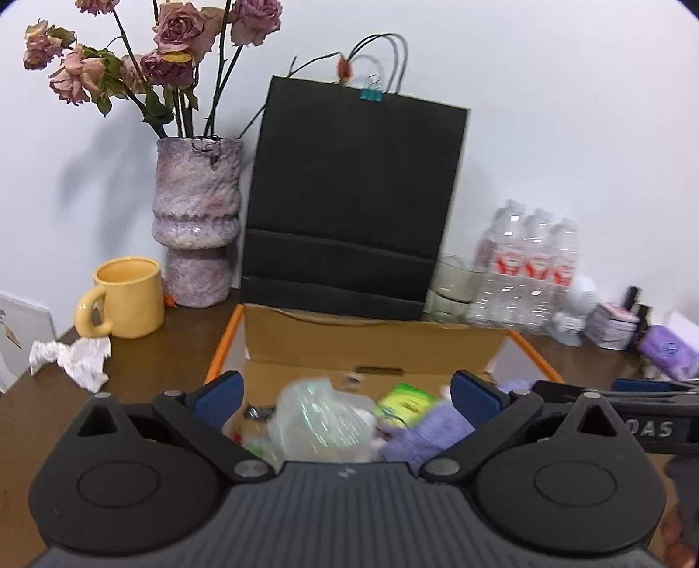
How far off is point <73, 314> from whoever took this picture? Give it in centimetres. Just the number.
56.6
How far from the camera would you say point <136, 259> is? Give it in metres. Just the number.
0.390
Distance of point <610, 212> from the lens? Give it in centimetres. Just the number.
50.4
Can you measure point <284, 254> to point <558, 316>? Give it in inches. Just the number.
20.8
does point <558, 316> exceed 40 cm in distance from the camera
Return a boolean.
true
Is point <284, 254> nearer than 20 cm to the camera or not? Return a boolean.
false
